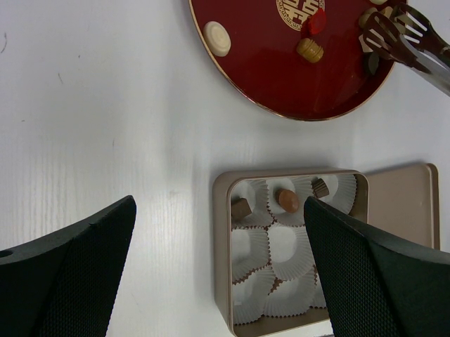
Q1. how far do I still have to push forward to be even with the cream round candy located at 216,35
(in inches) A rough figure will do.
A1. Close to 9 in.

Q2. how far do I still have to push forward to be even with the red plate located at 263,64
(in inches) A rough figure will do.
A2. Close to 9 in.

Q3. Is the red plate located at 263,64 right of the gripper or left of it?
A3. It's right for the red plate located at 263,64.

